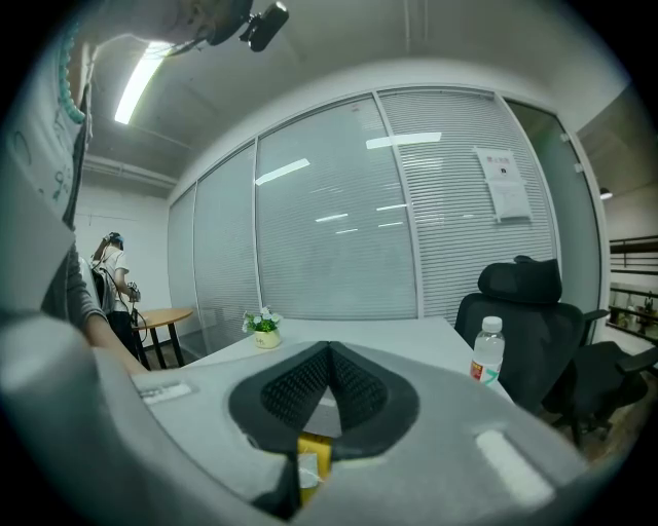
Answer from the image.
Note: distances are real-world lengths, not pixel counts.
I want to know how far point x=337, y=155 is from point x=343, y=199. Round it. Reply in plain English.
Answer:
Around 0.35m.
Depth to point x=343, y=199, please. Round it. Reply in plain English.
Answer:
Depth: 0.96m.
Measure how far point x=223, y=261 and point x=232, y=165 are from each other. Round it. Reply in plain English.
Answer:
~1.02m
What's the z-distance of point x=223, y=261 from the camera? Round it. Reply in plain English.
Answer:
Close to 1.33m.
What distance separates point x=433, y=275 from the camera? Round it. Reply in plain English.
Answer:
That's 0.79m.
Along the viewing direction, how far away is point x=405, y=184? Round it. Reply in plain English.
Answer:
It's roughly 0.82m from the lens.
How far is point x=272, y=333 located from point x=405, y=184? Round it. Reply in plain English.
Answer:
They're about 1.07m apart.
what depth is point x=272, y=333 at
Round it. Reply in plain English.
Answer:
Roughly 0.64m from the viewpoint.
